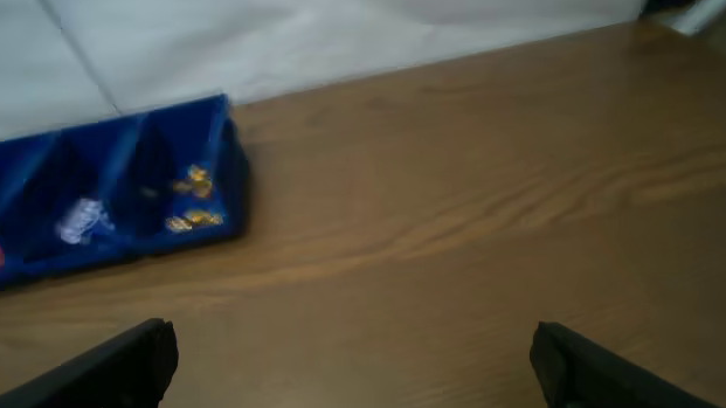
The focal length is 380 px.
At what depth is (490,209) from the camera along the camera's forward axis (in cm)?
36.0

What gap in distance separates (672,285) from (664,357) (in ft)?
0.204

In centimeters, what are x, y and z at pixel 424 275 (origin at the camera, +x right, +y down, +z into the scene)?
(5.1, 5.9, 31.8)

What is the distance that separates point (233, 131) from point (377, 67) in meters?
0.239

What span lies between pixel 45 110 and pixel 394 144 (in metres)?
0.469

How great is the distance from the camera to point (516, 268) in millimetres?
312

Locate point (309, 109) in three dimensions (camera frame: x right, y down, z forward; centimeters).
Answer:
(-7.4, -13.0, 52.6)

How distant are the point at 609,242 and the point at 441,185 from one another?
6.05 inches

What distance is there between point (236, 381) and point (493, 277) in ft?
0.693

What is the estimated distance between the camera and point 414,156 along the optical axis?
0.428 m

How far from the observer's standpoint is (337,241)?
13.99 inches

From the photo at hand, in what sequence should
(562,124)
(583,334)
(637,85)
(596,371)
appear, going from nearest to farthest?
(596,371), (583,334), (562,124), (637,85)

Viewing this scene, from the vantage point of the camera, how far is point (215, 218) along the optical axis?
391 mm

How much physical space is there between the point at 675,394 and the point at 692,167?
0.407 m

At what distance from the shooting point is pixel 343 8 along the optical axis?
47.9 cm

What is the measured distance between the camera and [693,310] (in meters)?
0.271

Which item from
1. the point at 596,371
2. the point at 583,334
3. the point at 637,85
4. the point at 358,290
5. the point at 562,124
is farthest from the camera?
the point at 637,85

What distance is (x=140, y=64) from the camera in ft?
1.587

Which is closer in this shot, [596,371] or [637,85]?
[596,371]

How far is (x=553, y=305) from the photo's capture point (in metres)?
0.286

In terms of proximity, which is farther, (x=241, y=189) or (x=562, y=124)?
(x=562, y=124)

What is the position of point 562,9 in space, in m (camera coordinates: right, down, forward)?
(0.283, -0.276, 0.544)

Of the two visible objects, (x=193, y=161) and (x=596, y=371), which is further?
(x=193, y=161)
